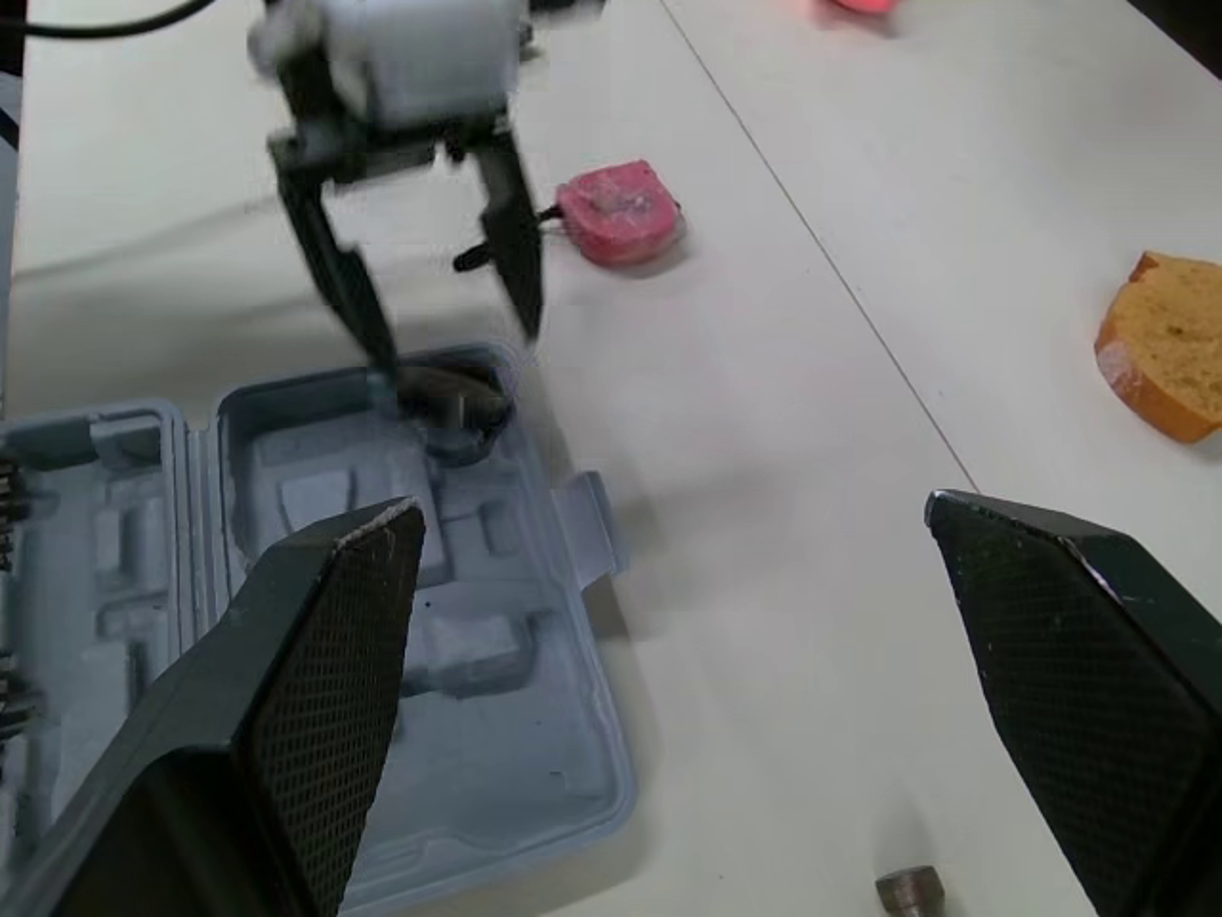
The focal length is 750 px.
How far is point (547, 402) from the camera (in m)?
0.336
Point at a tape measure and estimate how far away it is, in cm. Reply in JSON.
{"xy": [619, 211], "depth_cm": 38.2}
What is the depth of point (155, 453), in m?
0.291
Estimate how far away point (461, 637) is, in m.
0.263
